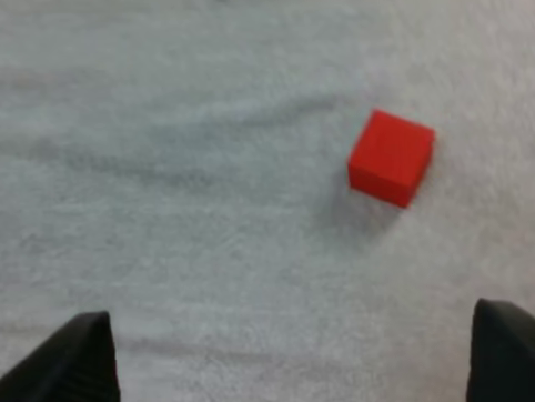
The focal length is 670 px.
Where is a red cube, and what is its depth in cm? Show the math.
Location: (391, 156)
Endpoints: (374, 195), (406, 119)
Span in the image = √((406 − 374)² + (195 − 119)²) = 82 px
True span ≈ 5.0 cm
Distance = focal length × true span ÷ span in the image = 670 × 5.0 ÷ 82 = 40.9 cm
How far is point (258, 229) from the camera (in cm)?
43.0
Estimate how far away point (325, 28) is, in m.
0.475
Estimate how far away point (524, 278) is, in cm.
39.2
